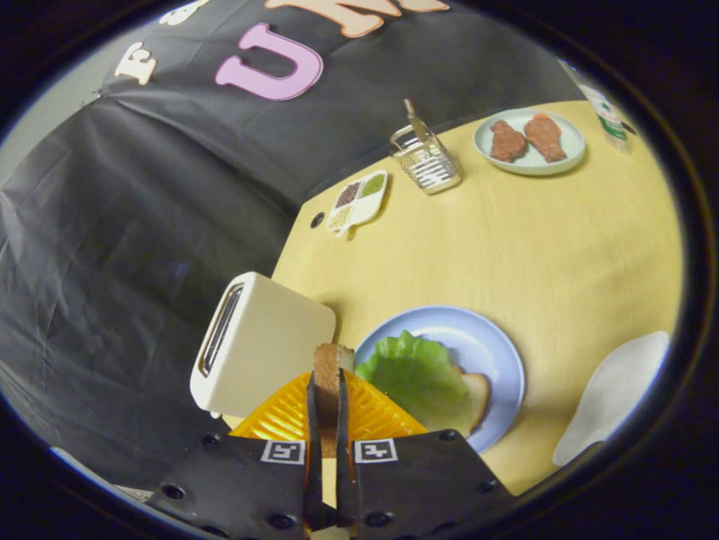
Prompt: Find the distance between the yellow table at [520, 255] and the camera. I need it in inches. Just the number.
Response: 9.3

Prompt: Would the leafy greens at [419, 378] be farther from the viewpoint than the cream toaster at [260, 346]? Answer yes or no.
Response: No.

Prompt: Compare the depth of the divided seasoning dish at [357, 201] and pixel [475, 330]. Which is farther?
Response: divided seasoning dish at [357, 201]

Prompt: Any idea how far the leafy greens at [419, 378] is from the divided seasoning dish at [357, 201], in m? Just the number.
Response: 0.425

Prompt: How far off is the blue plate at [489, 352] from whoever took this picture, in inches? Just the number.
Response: 7.7

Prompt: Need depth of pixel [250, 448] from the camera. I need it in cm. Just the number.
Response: 5.3

